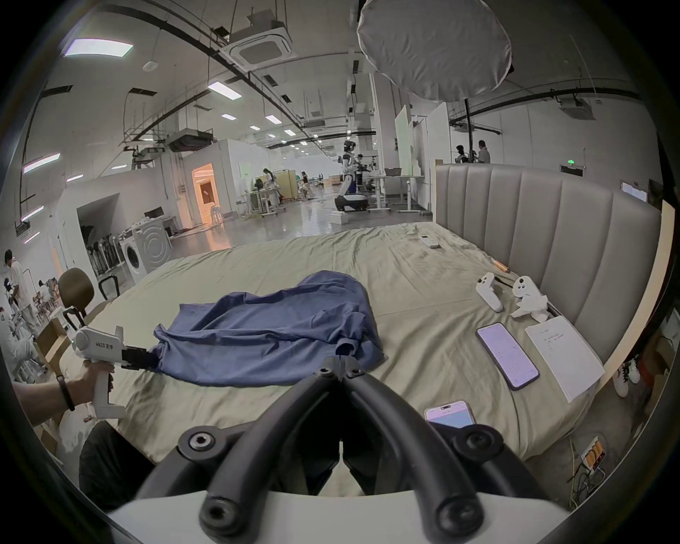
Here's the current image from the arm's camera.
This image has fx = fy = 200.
1. Compared with pixel (204, 205), is pixel (171, 250) closer to the camera?
Yes.
2. Given pixel (349, 239) and pixel (293, 133), return the one closer to the camera.
Pixel (349, 239).
3. Which is farther away in this picture, pixel (334, 274) or pixel (318, 129)?
Pixel (318, 129).
4. Depth estimate for pixel (301, 154), please.
6.60 m.
5. How far is pixel (334, 274) away from pixel (301, 154)?
7.58 m.
